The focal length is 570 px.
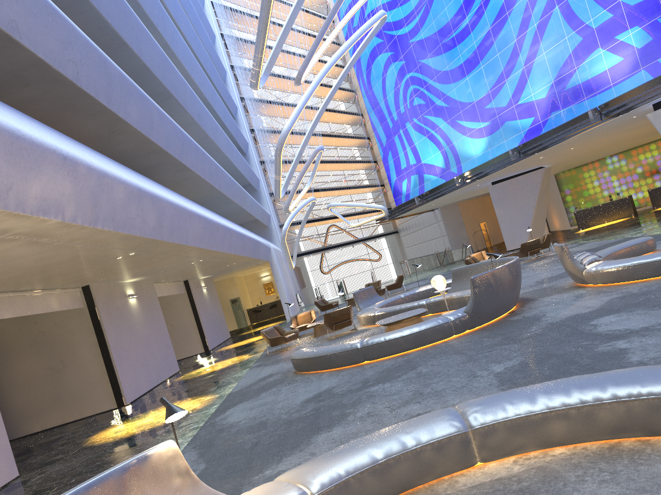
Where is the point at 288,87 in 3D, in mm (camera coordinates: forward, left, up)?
(52488, 3820, 16510)

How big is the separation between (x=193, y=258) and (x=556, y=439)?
14.4 meters

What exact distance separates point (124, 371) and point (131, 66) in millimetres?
8722

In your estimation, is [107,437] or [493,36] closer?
[107,437]

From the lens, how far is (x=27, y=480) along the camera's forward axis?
9.54 metres

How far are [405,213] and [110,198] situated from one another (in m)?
32.5

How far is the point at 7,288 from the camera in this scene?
11.6 meters

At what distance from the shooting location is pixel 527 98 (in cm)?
2582

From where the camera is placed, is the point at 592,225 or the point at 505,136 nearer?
the point at 505,136

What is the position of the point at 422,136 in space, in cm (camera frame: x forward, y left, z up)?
(3528, -567, 803)

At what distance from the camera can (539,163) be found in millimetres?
30114

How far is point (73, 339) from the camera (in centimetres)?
1551

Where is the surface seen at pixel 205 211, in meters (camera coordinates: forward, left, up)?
(16.88, 3.69, 1.65)

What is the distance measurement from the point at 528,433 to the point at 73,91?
10632mm

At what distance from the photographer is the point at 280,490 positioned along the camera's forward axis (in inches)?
165

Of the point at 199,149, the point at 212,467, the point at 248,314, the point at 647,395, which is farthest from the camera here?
the point at 248,314

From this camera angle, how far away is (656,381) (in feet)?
13.5

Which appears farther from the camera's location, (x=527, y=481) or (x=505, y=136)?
(x=505, y=136)

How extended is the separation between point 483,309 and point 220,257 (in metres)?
11.4

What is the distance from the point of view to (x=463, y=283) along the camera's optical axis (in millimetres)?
14725

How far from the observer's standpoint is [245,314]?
127 feet

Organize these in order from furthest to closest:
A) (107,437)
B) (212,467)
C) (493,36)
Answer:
(493,36) > (107,437) > (212,467)

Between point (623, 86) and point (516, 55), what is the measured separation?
5978mm
